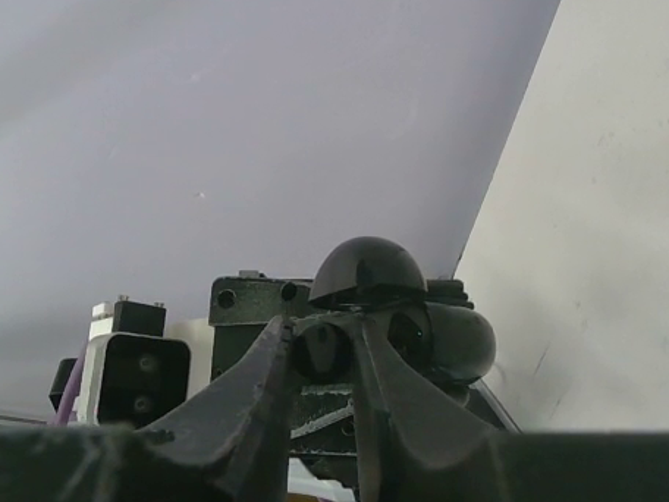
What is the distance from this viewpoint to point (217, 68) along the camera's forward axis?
2.092 feet

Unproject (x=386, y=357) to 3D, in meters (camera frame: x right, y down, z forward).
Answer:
(0.010, 0.021, 0.114)

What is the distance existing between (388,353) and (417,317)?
3.3 centimetres

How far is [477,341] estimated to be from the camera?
5.91 inches

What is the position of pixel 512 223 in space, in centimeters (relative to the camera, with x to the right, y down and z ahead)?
(18.4, -2.8, 59.0)

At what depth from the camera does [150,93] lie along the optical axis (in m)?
0.631

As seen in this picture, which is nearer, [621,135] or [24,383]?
[621,135]

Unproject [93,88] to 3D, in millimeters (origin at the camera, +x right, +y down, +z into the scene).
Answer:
(-261, -175, 616)

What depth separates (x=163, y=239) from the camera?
689mm

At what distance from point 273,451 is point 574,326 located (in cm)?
42.4

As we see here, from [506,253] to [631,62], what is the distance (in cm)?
20.7

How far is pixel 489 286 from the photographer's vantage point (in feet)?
1.979

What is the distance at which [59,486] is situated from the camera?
0.105 ft

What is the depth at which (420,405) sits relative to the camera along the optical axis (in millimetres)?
89

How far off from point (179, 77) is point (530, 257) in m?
0.418

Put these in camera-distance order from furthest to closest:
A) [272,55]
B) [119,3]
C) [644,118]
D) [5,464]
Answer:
[272,55]
[119,3]
[644,118]
[5,464]

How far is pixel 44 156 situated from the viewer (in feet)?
2.060

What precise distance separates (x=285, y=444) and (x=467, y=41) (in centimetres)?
66.0

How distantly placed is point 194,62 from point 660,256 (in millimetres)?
495

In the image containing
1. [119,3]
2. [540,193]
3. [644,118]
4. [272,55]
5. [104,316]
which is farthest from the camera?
[272,55]

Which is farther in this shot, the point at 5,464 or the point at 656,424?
the point at 656,424

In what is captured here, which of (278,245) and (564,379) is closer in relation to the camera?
(564,379)

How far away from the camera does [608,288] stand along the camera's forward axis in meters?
0.437
